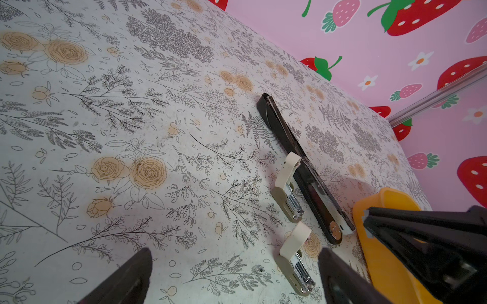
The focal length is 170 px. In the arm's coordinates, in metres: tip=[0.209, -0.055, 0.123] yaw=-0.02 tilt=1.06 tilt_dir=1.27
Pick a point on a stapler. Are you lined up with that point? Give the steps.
Stapler: at (335, 223)
Going straight down, the gripper lands at: (185, 262)
Error right in the picture ≈ 0.253 m
Error up in the picture ≈ 0.056 m
Picture right, in the arm's axes = (cos(yaw), sin(yaw)) = (cos(-0.02), sin(-0.02)) = (1.000, -0.020)
Picture up, in the arm's axes = (-sin(yaw), cos(yaw)) = (0.020, 1.000)
Move = error right × picture right + error up × picture up = 0.253 × (1.000, -0.020) + 0.056 × (0.020, 1.000) = (0.254, 0.051) m
New position = tip + move = (0.209, -0.055) + (0.254, 0.051) = (0.463, -0.004) m
Length of the move = √(0.254² + 0.051²) = 0.259 m
Lined up (within 0.02 m)? 0.259 ≥ 0.02, so no
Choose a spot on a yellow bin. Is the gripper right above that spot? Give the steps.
Yellow bin: at (393, 280)
Going straight down, the gripper lands at: (185, 262)
Error right in the picture ≈ 0.319 m
Error up in the picture ≈ -0.024 m
Picture right, in the arm's axes = (cos(yaw), sin(yaw)) = (cos(-0.02), sin(-0.02)) = (1.000, -0.020)
Picture up, in the arm's axes = (-sin(yaw), cos(yaw)) = (0.020, 1.000)
Move = error right × picture right + error up × picture up = 0.319 × (1.000, -0.020) + (-0.024) × (0.020, 1.000) = (0.319, -0.030) m
New position = tip + move = (0.209, -0.055) + (0.319, -0.030) = (0.528, -0.085) m
Length of the move = √(0.319² + (-0.030)²) = 0.320 m
Lined up (within 0.02 m)? 0.320 ≥ 0.02, so no
